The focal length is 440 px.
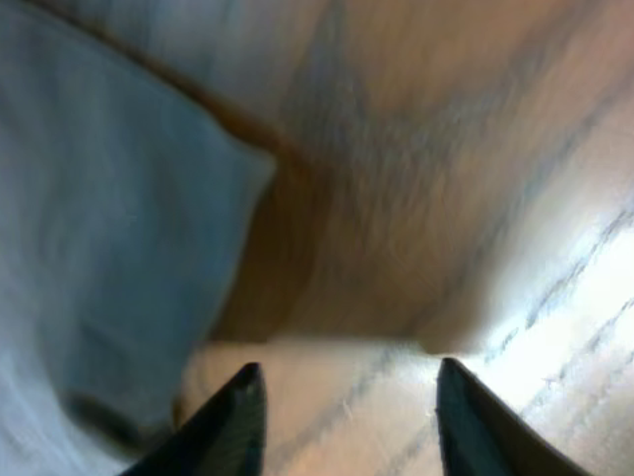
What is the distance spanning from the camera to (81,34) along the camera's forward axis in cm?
9.4

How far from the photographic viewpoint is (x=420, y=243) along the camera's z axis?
9.6 centimetres

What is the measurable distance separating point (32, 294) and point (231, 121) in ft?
0.232

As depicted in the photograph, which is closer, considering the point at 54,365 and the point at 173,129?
the point at 173,129

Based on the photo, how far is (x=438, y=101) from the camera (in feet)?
0.283

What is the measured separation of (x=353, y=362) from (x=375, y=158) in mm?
51

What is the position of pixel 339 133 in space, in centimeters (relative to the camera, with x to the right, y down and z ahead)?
(0.5, -2.2, 9.2)

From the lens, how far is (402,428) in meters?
0.113

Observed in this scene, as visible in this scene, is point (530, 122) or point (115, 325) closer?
point (530, 122)

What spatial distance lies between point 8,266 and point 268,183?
72 mm

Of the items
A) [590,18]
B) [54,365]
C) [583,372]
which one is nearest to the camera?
[590,18]

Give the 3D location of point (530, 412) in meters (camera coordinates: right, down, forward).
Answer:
(0.054, 0.044, 0.105)

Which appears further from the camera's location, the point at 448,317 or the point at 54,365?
the point at 54,365

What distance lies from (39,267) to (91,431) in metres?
0.050

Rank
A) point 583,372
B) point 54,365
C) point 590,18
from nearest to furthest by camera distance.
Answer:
point 590,18 < point 583,372 < point 54,365

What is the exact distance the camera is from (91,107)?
98mm

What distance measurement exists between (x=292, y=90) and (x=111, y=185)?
0.048 meters

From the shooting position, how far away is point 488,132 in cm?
8.6

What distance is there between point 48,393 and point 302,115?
106 millimetres

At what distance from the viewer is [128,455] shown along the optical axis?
13.0 centimetres

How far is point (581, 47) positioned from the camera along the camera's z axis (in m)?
0.079

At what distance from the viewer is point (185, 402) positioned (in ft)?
0.400

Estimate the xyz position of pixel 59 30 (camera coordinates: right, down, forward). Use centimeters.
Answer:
(-5.4, -4.4, 9.5)
